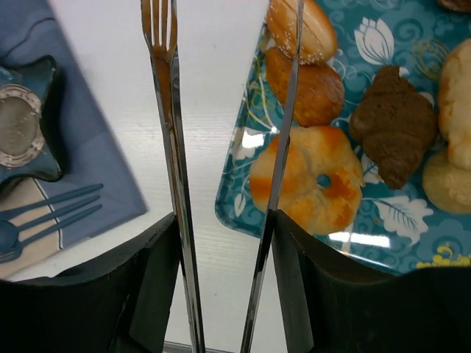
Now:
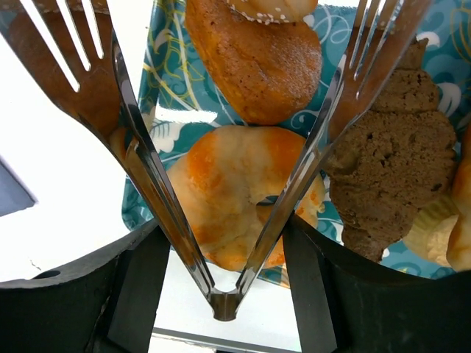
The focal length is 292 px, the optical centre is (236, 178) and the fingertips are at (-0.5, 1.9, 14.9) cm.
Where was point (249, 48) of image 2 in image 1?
[304, 78]
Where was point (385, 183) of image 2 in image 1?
[395, 126]
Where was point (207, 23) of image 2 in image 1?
[279, 70]
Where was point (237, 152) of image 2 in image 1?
[301, 134]
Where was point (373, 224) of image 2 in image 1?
[394, 148]
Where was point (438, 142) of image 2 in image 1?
[420, 103]
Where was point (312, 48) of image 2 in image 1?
[337, 79]
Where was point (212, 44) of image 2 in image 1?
[282, 80]
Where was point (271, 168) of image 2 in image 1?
[323, 141]
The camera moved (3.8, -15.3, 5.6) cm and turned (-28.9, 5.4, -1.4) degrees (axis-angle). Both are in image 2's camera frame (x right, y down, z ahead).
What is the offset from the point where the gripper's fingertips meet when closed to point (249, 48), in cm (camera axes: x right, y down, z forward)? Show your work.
Same point in image 1: (304, 78)
Lens distortion: small
Without the rotation = (304, 78) rotated by (28.9, -5.4, 1.4) degrees = (302, -136)
Parallax in y = -136 - 48 = -184 px
Pixels from centre = -136 - 178 = -314 px
Depth = (focal length · move down - pixels from centre · move ahead) / parallax = (292 · (-15.3) - (-314) · 5.6) / (-184) = (-4467.6 - (-1758.4)) / (-184) = -2709.2 / (-184) = 14.7 cm
Right of the camera = (x - centre x) · depth / focal length = (249 - 236) · 14.7 / 292 = 0.7 cm
Down from the camera = (y - centre y) · depth / focal length = (48 - 178) · 14.7 / 292 = -6.5 cm
From the fingertips = (right, down, depth) - fingertips = (0.7, -6.5, 14.7) - (-0.5, 1.9, 14.9) = (1.2, -8.4, -0.2) cm
If I closed now, would that point be between the fingertips? no
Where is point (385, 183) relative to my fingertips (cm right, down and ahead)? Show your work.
Same point in image 1: (395, 126)
Lens distortion: small
Without the rotation = (395, 126) rotated by (28.9, -5.4, 1.4) degrees = (398, -45)
Parallax in y = -45 - 183 = -228 px
Pixels from centre = -45 - 178 = -223 px
Depth = (focal length · move down - pixels from centre · move ahead) / parallax = (292 · (-15.3) - (-223) · 5.6) / (-228) = (-4467.6 - (-1248.8)) / (-228) = -3218.8 / (-228) = 14.1 cm
Right of the camera = (x - centre x) · depth / focal length = (385 - 236) · 14.1 / 292 = 7.2 cm
Down from the camera = (y - centre y) · depth / focal length = (183 - 178) · 14.1 / 292 = 0.2 cm
From the fingertips = (right, down, depth) - fingertips = (7.2, 0.2, 14.1) - (-0.5, 1.9, 14.9) = (7.7, -1.7, -0.8) cm
If I closed now, would that point be between the fingertips? no
